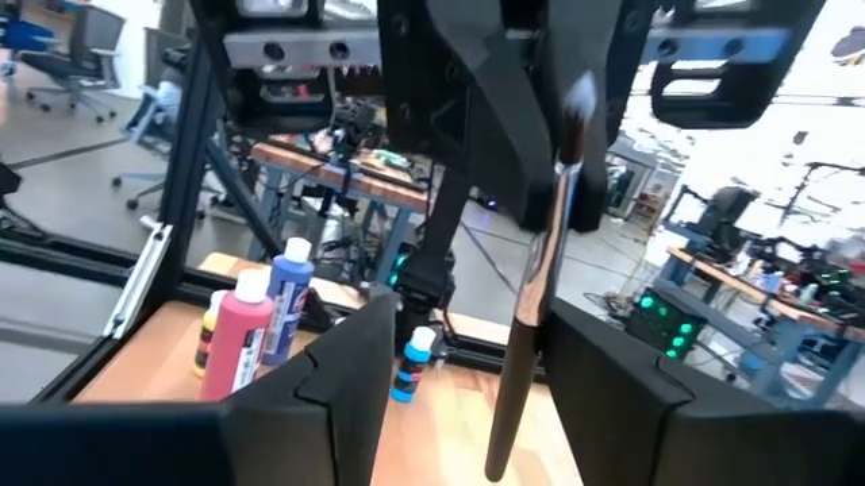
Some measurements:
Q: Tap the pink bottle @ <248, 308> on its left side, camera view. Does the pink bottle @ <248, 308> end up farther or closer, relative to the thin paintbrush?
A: closer
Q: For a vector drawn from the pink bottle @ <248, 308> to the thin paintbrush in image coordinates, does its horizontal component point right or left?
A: right
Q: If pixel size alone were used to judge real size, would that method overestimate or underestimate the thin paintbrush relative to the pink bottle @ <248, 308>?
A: overestimate
